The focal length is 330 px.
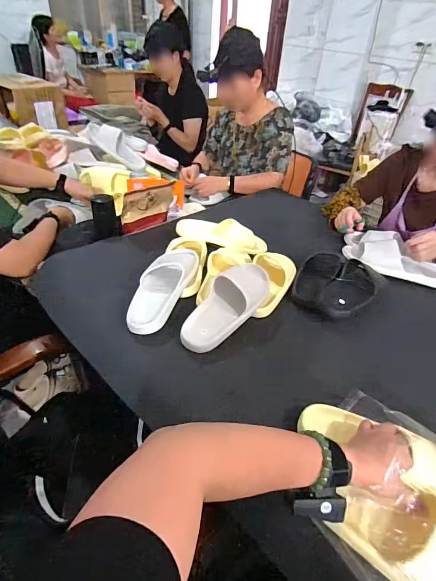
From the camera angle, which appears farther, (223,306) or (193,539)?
(223,306)

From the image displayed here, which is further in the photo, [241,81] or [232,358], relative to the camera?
[241,81]

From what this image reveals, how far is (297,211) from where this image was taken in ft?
3.787

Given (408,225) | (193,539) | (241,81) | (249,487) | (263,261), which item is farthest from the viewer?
(241,81)

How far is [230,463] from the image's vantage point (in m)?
0.313

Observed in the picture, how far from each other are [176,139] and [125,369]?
5.367ft

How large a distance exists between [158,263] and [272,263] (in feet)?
0.896

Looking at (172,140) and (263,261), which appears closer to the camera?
(263,261)

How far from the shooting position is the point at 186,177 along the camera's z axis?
1.456 metres

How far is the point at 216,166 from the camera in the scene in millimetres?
1639

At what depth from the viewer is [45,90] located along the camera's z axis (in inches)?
73.15

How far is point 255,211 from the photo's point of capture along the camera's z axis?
1113 millimetres

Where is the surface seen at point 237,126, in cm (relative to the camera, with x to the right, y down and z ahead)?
(9.2, -73.0, 151.5)

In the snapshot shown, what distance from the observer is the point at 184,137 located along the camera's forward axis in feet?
6.334

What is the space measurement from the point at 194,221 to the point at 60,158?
2.490ft

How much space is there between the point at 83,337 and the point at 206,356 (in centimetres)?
24.2

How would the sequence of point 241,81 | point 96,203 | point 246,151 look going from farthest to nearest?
point 246,151 → point 241,81 → point 96,203

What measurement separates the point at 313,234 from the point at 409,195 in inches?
16.02

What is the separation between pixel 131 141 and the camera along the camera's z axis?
1475mm

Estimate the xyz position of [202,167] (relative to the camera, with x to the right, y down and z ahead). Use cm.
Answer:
(-7.1, -60.8, 168.4)

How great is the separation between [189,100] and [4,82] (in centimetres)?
111.3

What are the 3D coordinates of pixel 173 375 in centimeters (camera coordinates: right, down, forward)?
(-8.2, 16.0, 62.4)

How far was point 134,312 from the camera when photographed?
0.696 m
